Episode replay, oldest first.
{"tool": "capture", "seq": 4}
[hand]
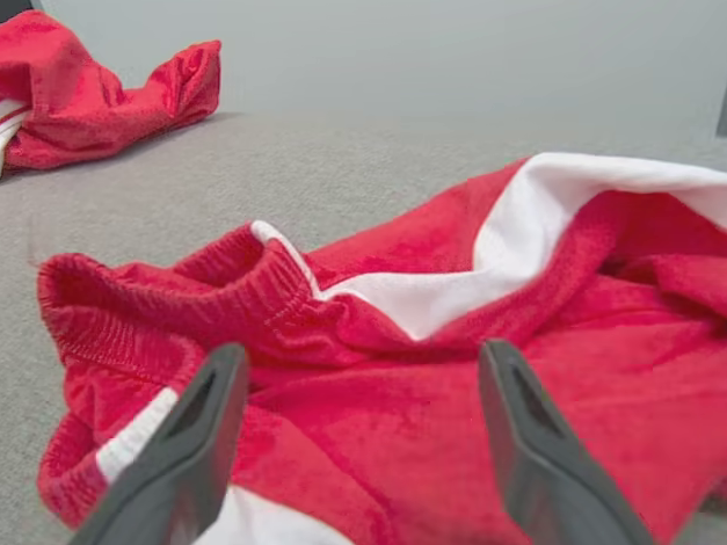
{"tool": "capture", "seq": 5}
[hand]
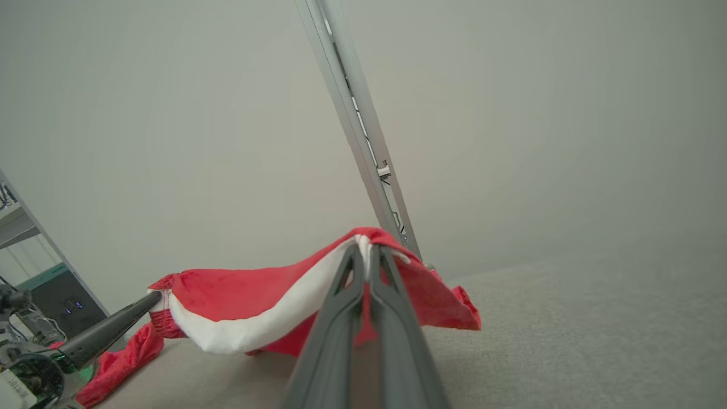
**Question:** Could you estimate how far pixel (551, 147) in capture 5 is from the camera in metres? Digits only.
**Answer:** 0.508

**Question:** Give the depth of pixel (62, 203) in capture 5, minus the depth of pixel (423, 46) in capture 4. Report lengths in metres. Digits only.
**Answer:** 0.098

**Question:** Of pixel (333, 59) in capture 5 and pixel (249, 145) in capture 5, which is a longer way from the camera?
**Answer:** pixel (249, 145) in capture 5

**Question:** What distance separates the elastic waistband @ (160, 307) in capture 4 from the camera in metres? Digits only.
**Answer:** 0.157

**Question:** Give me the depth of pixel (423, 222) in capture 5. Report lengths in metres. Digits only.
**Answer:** 0.616

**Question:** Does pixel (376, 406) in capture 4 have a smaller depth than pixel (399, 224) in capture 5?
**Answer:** Yes.

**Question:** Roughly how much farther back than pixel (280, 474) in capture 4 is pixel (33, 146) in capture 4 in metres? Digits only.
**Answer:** 0.255

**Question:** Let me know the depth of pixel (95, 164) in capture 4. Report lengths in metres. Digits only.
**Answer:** 0.392

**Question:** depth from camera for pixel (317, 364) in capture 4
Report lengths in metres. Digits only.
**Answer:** 0.157

